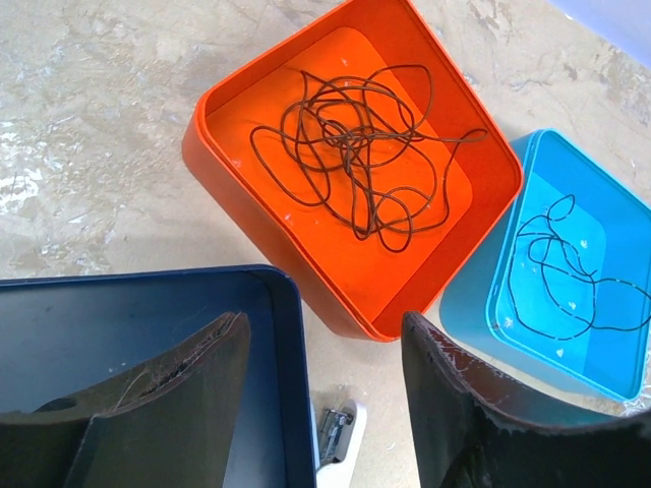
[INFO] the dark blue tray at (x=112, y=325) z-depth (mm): 253
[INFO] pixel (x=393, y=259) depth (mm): 337
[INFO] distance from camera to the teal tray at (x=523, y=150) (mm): 350
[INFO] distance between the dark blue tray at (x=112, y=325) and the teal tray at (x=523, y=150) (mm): 323
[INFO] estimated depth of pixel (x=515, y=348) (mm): 311
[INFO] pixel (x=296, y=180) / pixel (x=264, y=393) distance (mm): 146
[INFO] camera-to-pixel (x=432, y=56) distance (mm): 320
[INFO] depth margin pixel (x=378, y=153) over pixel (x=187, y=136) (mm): 87
